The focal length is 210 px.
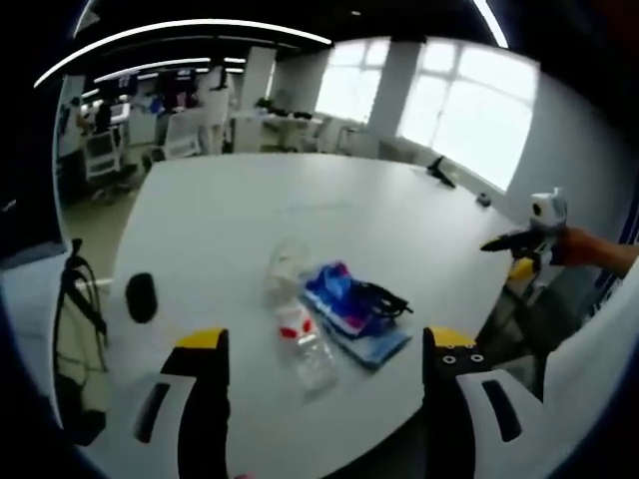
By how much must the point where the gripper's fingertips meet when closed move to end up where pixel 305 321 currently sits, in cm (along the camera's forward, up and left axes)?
(14.8, -6.2, 2.7)

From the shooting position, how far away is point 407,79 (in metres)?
2.30

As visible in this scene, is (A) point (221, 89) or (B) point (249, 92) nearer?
(A) point (221, 89)

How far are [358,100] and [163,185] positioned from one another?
3.72 metres

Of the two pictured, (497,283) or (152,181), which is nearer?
(497,283)

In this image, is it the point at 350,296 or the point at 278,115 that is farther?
the point at 278,115

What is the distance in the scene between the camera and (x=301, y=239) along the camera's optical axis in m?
0.51

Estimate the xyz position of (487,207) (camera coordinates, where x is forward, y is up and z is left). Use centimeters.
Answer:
(140.7, 27.5, -137.1)

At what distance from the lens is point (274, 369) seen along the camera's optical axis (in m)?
0.25

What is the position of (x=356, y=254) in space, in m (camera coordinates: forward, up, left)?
(0.509, -0.038, -0.074)

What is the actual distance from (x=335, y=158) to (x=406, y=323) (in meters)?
1.11

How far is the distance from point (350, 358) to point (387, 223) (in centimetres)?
48.9

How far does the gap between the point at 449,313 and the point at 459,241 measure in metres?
0.42

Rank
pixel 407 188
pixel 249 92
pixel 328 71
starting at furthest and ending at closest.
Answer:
pixel 249 92
pixel 328 71
pixel 407 188

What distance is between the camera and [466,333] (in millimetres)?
359

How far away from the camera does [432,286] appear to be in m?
0.47

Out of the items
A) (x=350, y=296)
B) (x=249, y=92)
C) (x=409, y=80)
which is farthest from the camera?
(x=249, y=92)

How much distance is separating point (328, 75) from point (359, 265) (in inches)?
189.71

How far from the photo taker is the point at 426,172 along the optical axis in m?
1.72

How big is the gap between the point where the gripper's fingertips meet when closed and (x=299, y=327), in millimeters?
160

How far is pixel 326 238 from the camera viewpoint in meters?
0.54

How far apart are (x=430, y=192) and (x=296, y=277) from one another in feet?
3.71

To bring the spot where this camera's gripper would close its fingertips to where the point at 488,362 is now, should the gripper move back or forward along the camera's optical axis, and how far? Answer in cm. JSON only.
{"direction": "back", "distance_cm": 6.8}

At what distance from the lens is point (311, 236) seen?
1.742 ft

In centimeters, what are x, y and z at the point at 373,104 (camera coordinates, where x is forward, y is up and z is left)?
(293.0, 223.2, -78.2)

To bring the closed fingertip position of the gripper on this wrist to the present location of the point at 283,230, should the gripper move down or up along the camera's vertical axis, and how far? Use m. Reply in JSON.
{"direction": "up", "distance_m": 0.074}

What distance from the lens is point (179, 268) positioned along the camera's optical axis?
0.35m
